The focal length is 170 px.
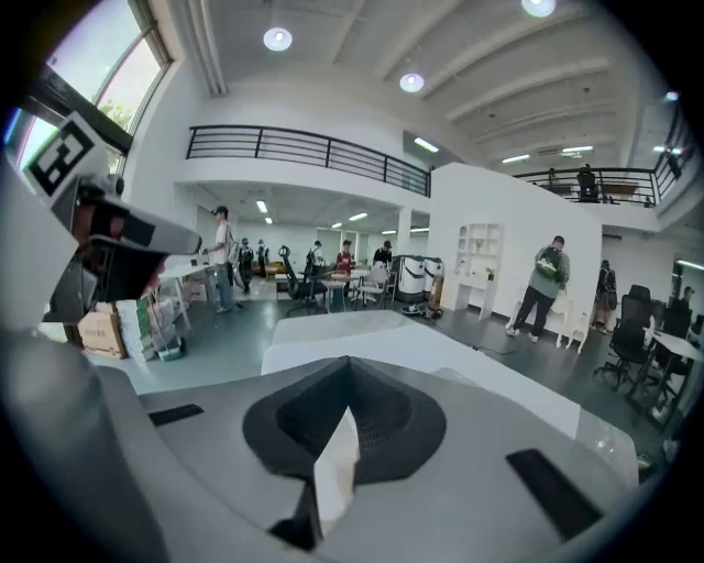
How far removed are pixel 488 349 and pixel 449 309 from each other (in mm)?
1566

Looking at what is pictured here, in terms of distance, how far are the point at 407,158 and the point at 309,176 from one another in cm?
442.2

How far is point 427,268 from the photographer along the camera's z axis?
3.666 metres

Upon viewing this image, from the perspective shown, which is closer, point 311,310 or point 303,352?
point 303,352

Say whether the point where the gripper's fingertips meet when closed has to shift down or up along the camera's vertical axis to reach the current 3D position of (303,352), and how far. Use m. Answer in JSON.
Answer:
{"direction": "down", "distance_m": 0.187}

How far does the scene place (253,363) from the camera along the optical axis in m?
1.407

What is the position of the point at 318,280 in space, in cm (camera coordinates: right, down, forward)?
(-55.2, 4.3, 271.9)

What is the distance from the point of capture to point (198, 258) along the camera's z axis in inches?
140.29

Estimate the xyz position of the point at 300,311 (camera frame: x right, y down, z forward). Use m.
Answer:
(-0.872, 0.572, 2.755)

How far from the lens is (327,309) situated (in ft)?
9.394

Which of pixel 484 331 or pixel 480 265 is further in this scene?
pixel 480 265

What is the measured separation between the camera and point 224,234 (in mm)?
2188

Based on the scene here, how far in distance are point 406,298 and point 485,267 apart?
181.5cm

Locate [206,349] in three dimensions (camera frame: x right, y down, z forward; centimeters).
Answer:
(-162.1, 79.0, 142.3)

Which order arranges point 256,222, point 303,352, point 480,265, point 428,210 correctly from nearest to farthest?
point 303,352
point 480,265
point 428,210
point 256,222

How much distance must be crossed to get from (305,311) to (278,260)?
563.0cm

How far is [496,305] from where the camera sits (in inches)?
106.88

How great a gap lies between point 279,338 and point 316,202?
15.705 ft

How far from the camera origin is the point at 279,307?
2.931 meters

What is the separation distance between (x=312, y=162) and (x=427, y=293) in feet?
12.895

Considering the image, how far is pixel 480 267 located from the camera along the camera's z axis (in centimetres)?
301.4

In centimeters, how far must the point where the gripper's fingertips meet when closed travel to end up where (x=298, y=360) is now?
43.5

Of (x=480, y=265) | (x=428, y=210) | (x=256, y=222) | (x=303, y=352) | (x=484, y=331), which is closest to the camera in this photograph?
(x=303, y=352)

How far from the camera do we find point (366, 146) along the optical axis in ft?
11.633

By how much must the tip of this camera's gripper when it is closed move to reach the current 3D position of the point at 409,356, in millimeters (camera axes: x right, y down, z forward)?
(199, 208, 401)

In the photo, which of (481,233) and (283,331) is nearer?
(283,331)

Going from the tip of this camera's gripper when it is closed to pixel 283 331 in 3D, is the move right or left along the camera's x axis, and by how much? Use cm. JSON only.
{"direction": "left", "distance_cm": 27.3}
